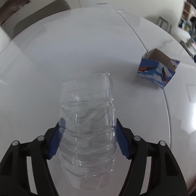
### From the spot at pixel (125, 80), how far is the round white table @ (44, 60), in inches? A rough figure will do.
Best guess: 8 inches.

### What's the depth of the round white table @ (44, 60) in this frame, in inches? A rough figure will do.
The camera is 8 inches from the round white table @ (44, 60).

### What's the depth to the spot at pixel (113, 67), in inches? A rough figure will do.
Looks like 7 inches.

